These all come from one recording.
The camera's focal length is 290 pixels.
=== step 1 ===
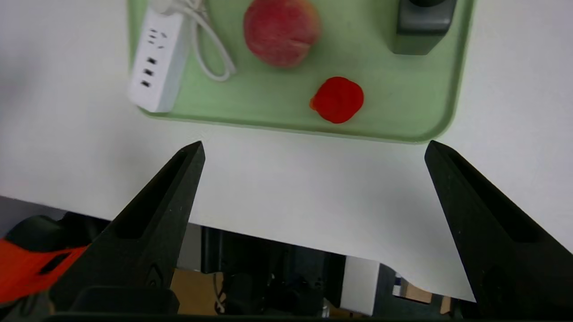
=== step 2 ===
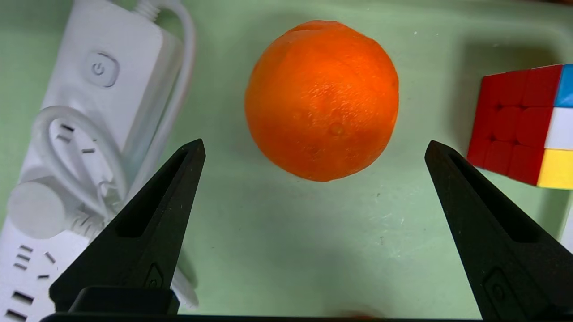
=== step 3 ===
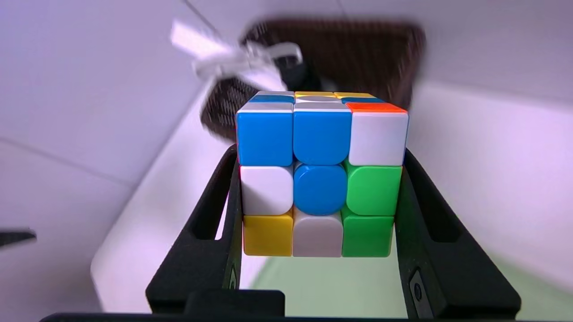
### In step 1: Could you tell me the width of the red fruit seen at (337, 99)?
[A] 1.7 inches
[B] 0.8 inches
A

